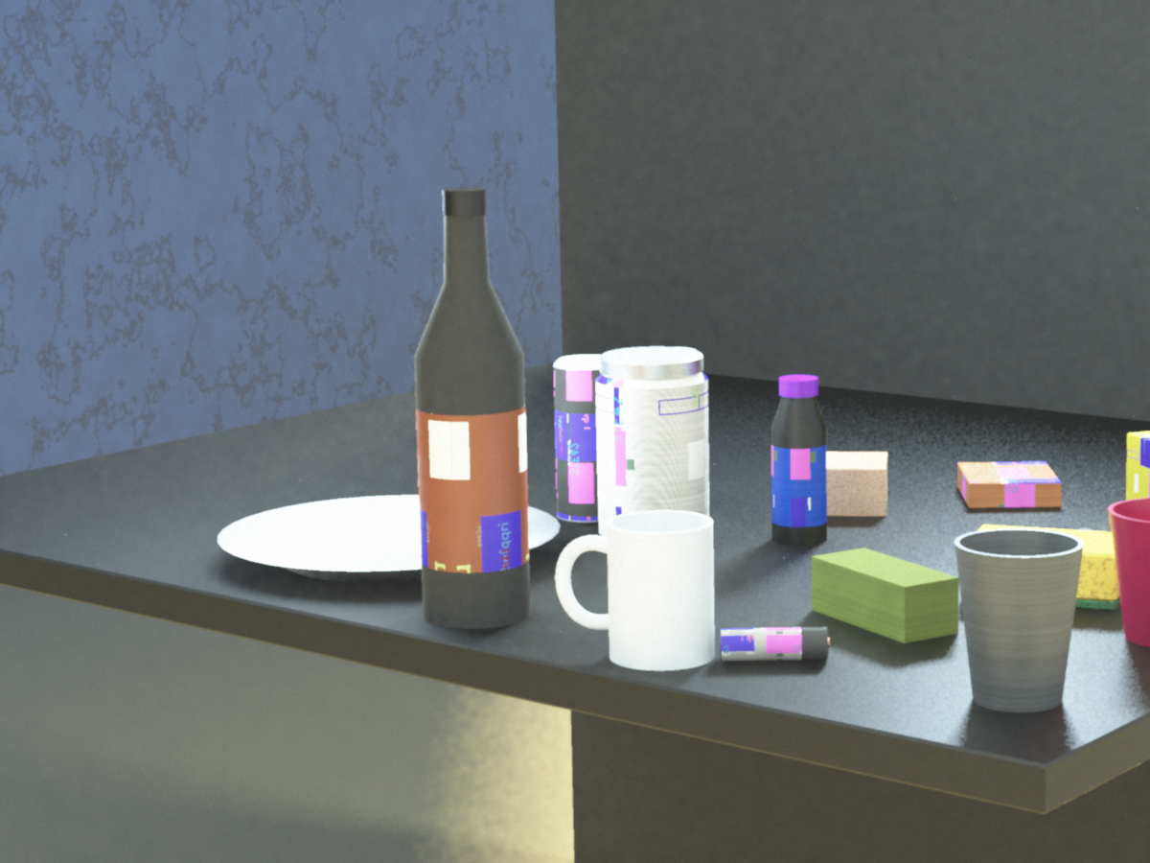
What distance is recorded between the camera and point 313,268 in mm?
5687

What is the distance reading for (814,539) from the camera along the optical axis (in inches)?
79.72

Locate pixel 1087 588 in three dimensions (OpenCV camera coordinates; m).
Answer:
(0.358, 0.109, 1.810)

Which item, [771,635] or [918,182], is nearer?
[771,635]

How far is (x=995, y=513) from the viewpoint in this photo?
2.123 metres

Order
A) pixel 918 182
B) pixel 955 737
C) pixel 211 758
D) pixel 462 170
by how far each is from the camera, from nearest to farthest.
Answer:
pixel 955 737, pixel 918 182, pixel 211 758, pixel 462 170

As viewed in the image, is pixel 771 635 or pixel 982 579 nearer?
pixel 982 579

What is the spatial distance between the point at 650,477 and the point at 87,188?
3.149m

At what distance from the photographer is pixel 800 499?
2016 mm

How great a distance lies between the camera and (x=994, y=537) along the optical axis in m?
1.616

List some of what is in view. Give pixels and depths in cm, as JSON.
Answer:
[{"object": "box", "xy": [1008, 484], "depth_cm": 213.8}, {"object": "can", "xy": [576, 438], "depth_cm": 209.4}]

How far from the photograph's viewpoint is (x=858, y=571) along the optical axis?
5.823ft

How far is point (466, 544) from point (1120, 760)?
0.483m

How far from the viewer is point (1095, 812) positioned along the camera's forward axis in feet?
8.595

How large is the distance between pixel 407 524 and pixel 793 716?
587 millimetres

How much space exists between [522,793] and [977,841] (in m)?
0.818

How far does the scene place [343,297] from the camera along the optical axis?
228.51 inches

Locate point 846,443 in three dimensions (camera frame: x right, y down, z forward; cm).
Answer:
(25.5, 1.1, 243.5)
